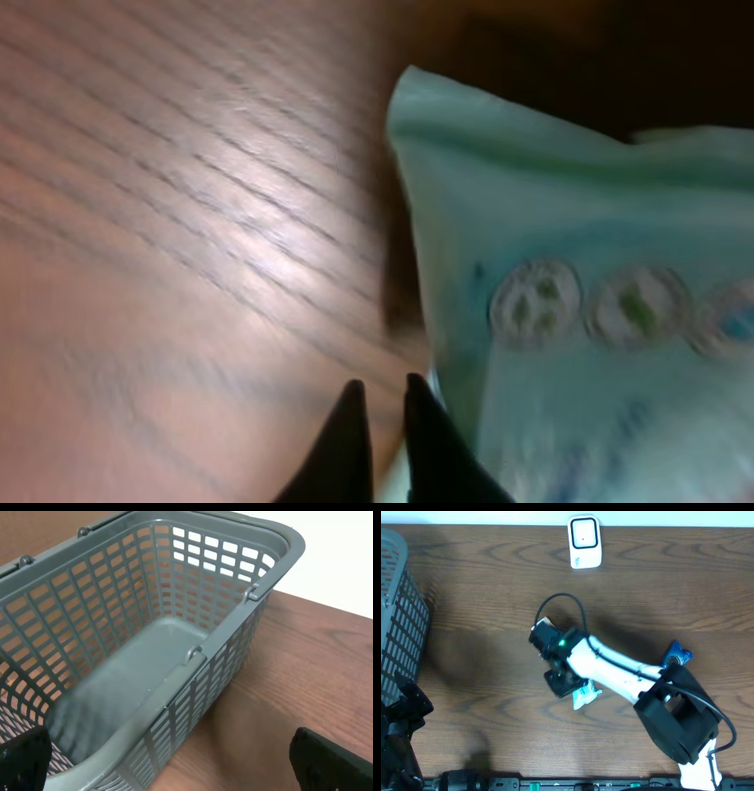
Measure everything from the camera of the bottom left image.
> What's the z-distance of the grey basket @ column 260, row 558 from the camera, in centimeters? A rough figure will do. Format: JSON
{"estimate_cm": 39}
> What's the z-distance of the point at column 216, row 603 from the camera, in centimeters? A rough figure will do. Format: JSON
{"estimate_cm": 50}
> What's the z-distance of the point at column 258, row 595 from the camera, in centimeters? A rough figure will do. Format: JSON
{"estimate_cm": 26}
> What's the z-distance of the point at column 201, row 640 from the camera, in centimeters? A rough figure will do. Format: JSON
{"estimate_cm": 56}
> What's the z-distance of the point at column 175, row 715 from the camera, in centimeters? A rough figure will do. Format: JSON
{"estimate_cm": 27}
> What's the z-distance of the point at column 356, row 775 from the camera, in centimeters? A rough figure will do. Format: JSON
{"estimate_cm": 7}
